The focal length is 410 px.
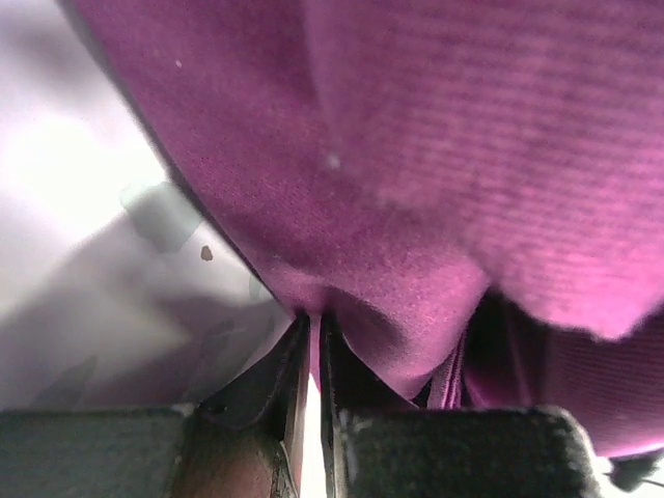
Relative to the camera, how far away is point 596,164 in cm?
4.1

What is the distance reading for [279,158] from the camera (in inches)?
2.48

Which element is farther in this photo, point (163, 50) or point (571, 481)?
point (163, 50)

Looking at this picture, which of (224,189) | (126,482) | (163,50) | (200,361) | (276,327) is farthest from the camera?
(276,327)

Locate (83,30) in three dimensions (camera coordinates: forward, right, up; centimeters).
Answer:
(4.8, -3.1, 2.7)

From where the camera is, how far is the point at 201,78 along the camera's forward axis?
0.175 ft

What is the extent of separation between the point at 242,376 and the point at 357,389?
2.7 cm

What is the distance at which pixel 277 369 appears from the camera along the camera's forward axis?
0.300 feet

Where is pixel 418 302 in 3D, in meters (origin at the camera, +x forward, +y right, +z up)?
(0.081, 0.016, -0.010)

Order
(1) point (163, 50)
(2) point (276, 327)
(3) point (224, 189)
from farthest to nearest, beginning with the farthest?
(2) point (276, 327) → (3) point (224, 189) → (1) point (163, 50)

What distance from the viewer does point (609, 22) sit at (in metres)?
0.034

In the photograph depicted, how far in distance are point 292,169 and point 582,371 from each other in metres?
0.063

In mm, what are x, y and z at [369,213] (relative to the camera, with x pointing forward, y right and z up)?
(68, 5, 7)

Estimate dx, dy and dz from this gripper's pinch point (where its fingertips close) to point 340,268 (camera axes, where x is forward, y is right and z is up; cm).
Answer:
(-6.7, 0.9, 2.1)

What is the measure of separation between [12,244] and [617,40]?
65 millimetres

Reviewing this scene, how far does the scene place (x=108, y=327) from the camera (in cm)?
6.3

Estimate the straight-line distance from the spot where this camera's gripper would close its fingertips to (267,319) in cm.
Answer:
2.4

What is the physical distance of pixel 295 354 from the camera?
4.05 inches

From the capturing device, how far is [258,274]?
10.5 centimetres

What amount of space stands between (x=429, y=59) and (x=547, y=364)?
6.7cm

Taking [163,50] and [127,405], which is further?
[127,405]

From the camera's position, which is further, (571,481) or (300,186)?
(300,186)

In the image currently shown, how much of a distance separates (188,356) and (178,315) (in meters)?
0.012

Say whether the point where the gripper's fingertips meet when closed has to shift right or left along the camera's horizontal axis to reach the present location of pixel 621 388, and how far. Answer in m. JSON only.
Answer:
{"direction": "right", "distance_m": 0.056}

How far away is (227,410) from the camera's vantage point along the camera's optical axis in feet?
0.226

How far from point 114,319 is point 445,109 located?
0.058m
